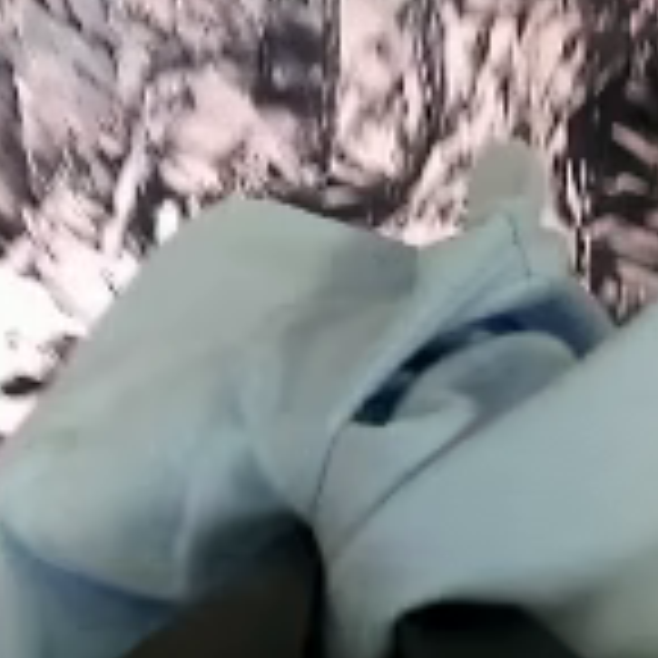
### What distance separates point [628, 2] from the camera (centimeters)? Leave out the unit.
57.7

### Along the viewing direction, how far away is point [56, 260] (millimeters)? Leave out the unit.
482

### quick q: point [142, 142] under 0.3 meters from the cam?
no

